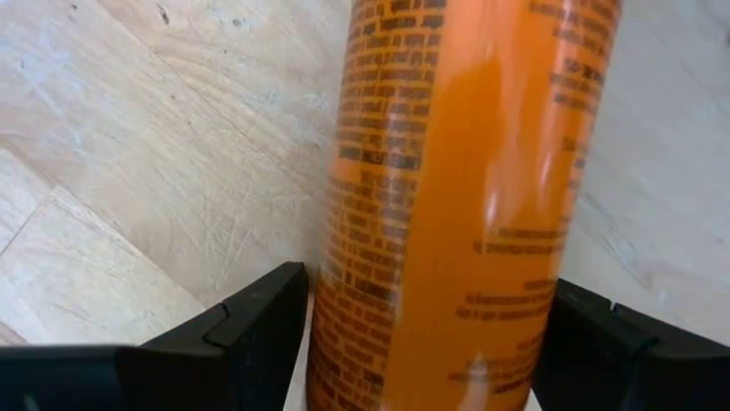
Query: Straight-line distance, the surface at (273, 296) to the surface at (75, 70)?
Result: 7.2 centimeters
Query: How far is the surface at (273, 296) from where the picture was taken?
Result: 7.7 centimeters
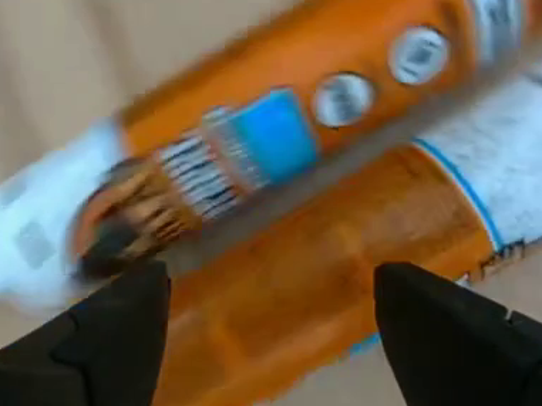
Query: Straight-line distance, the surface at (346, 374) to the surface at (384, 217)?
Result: 7.6 centimeters
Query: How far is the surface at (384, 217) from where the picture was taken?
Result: 13.0 centimeters
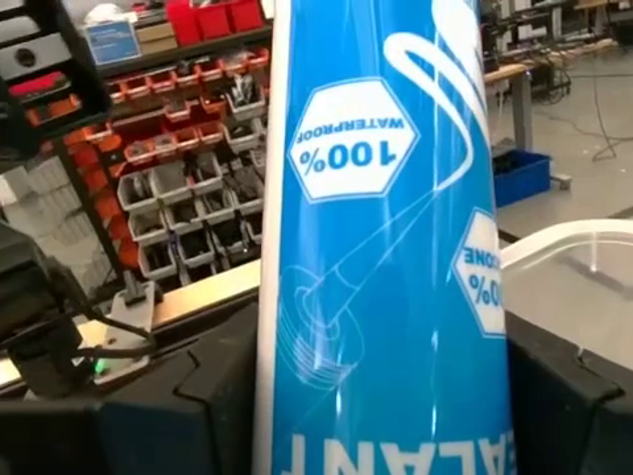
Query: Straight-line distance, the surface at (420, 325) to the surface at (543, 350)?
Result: 2.4 centimeters
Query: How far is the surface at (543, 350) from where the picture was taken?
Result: 7.3 centimeters
